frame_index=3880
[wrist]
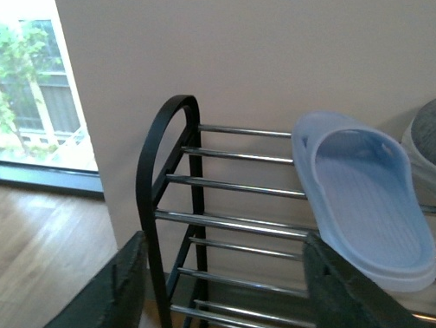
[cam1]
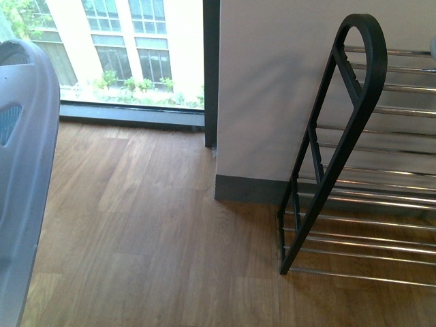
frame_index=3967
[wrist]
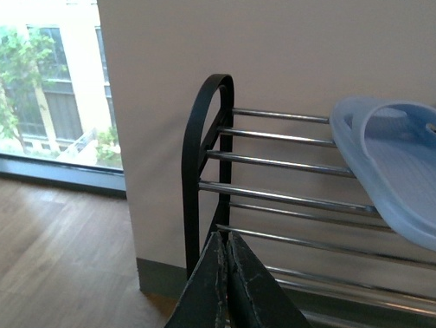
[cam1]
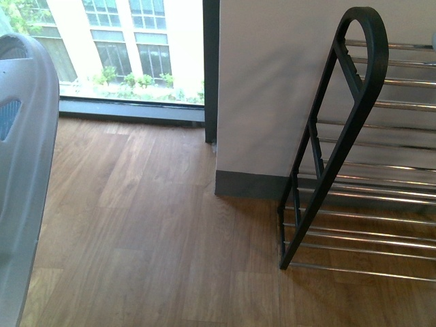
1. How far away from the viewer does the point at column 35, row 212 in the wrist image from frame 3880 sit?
Looks like 108.3 centimeters.
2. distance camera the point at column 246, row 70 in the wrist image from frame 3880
The depth is 45.1 centimeters.
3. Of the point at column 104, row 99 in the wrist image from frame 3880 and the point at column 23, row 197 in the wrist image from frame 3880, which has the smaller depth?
That would be the point at column 104, row 99 in the wrist image from frame 3880.
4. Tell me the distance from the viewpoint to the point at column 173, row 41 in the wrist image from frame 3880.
Estimated at 44.7 centimeters.
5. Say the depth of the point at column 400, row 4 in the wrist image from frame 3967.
The depth is 40.2 centimeters.
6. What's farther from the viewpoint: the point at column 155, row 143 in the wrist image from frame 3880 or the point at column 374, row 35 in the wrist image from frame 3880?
The point at column 374, row 35 in the wrist image from frame 3880 is more distant.
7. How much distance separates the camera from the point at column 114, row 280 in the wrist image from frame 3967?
About 83.7 centimeters.
